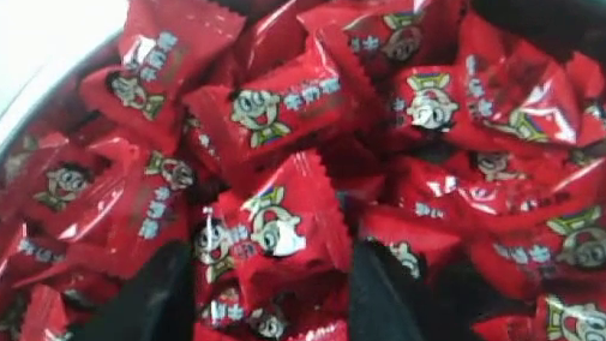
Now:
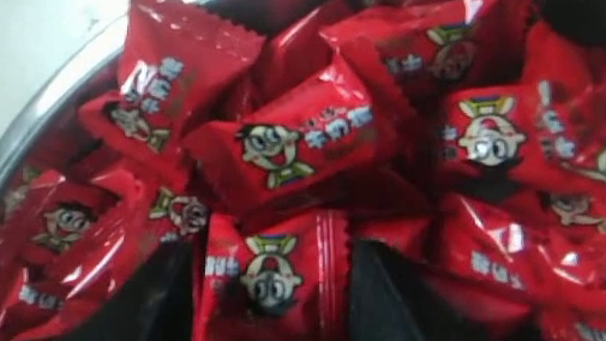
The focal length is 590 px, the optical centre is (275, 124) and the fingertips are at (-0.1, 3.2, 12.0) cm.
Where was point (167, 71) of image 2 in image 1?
[164, 44]
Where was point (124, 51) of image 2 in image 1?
[124, 28]
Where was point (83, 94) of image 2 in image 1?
[85, 68]
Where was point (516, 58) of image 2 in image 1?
[452, 43]
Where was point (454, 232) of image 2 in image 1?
[402, 186]
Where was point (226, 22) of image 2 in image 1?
[213, 4]
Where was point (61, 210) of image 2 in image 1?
[62, 170]
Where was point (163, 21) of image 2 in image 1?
[161, 1]
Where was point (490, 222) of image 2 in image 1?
[429, 176]
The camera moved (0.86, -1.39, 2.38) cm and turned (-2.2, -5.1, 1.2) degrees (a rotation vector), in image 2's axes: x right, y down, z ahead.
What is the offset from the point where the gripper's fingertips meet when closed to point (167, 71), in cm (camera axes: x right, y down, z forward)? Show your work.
Same point in image 1: (164, 44)
Lens distortion: small
Corrected for the turn = (164, 44) rotated by (2.2, 5.1, -1.2) degrees = (215, 24)
Shift in x = 215 - 167 = 48 px
Pixels from centre = 215 - 275 = -60 px
Depth = (focal length · move right - pixels from centre · move ahead) / shift = (590 · 0.86 - (-60) · 2.38) / 48 = (507.4 - (-142.8)) / 48 = 650.2 / 48 = 13.5 cm
Right of the camera = (x - centre x) · depth / focal length = (167 - 275) · 13.5 / 590 = -2.5 cm
Down from the camera = (y - centre y) · depth / focal length = (71 - 124) · 13.5 / 590 = -1.2 cm
From the fingertips = (right, down, depth) - fingertips = (-2.5, -1.2, 13.5) - (-0.1, 3.2, 12.0) = (-2.4, -4.4, 1.5) cm
Between the fingers? no
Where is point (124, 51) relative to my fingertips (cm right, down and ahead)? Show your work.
Same point in image 1: (124, 28)
Lens distortion: small
Corrected for the turn = (124, 28) rotated by (2.2, 5.1, -1.2) degrees = (176, 9)
Shift in x = 176 - 124 = 52 px
Pixels from centre = 176 - 275 = -99 px
Depth = (focal length · move right - pixels from centre · move ahead) / shift = (590 · 0.86 - (-99) · 2.38) / 52 = (507.4 - (-235.62)) / 52 = 743.02 / 52 = 14.3 cm
Right of the camera = (x - centre x) · depth / focal length = (124 - 275) · 14.3 / 590 = -3.7 cm
Down from the camera = (y - centre y) · depth / focal length = (51 - 124) · 14.3 / 590 = -1.8 cm
From the fingertips = (right, down, depth) - fingertips = (-3.7, -1.8, 14.3) - (-0.1, 3.2, 12.0) = (-3.6, -5.0, 2.3) cm
Between the fingers? no
